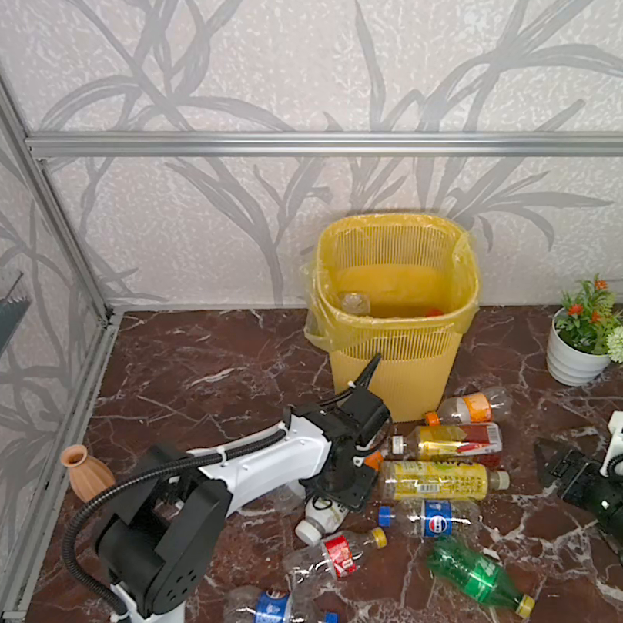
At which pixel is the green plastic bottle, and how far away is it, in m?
(481, 576), 0.812 m
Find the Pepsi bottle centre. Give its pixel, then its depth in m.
(423, 517), 0.871 m
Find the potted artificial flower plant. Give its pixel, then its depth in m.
(591, 330), 1.000 m
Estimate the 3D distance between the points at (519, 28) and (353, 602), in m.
0.893
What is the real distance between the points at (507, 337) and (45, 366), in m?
0.915
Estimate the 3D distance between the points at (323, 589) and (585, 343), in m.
0.642
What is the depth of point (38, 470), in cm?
103.2
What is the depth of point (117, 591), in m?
0.534
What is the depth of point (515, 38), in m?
0.858
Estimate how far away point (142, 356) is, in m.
1.155
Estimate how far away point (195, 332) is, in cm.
119.9
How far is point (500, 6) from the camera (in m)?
0.822
